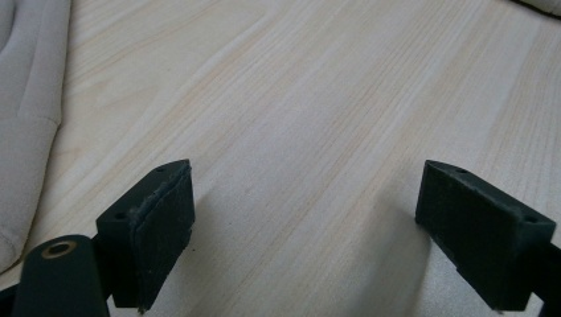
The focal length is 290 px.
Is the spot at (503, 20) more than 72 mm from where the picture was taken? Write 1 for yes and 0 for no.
1

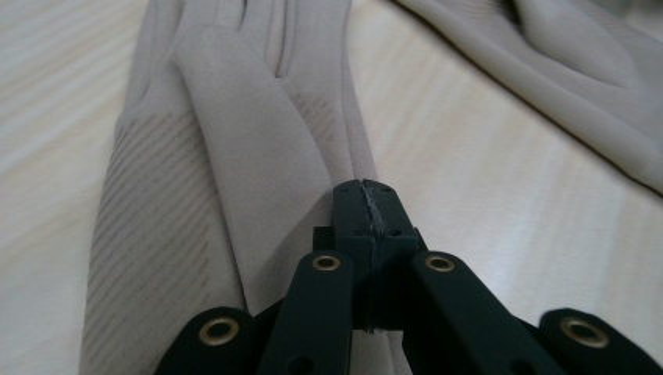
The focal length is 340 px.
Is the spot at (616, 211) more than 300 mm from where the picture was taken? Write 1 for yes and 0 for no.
0

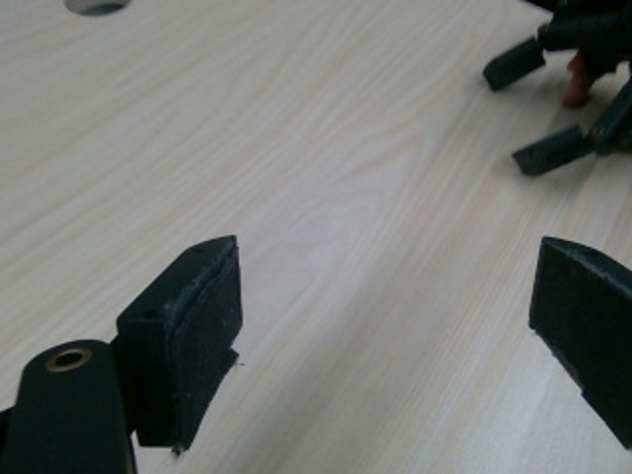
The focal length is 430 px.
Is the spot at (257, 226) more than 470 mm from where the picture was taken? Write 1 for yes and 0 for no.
0

